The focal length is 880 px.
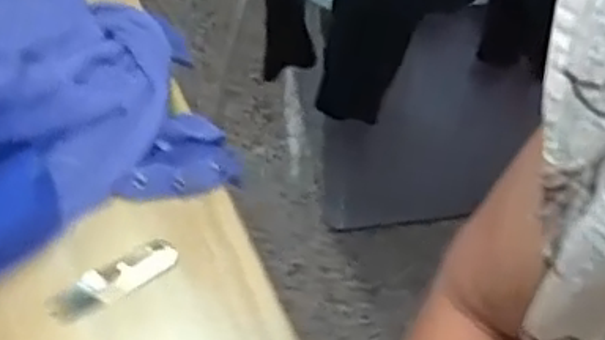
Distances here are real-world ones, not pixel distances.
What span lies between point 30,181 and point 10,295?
8.9 centimetres

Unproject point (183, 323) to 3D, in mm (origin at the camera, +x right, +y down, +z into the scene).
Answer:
(-92, 118, 677)

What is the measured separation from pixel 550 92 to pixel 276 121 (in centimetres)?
139.7

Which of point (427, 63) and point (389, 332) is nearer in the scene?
point (427, 63)

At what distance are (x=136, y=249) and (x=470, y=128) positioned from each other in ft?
2.154

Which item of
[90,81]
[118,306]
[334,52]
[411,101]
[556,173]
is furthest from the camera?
[411,101]

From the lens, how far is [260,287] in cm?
69.7

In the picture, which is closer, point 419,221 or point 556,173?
point 556,173

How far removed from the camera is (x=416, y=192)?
1.421m

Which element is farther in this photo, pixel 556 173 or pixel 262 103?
pixel 262 103

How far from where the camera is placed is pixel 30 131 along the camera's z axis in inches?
27.38

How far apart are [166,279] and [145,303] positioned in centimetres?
2.4

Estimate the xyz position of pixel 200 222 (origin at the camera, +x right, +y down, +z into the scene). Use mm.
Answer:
(-81, 42, 706)

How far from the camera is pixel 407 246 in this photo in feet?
4.848

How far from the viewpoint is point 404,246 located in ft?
4.850

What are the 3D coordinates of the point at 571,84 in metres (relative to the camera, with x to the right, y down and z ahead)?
(0.086, -0.028, 0.283)

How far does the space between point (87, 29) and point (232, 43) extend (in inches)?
39.79

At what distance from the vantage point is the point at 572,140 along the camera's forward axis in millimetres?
283

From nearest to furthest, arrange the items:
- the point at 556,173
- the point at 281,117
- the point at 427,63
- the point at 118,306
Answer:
the point at 556,173 → the point at 118,306 → the point at 427,63 → the point at 281,117

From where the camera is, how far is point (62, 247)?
27.20 inches

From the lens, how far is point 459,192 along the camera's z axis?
1.399m

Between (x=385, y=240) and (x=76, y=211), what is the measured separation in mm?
860

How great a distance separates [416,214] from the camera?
1.474 metres
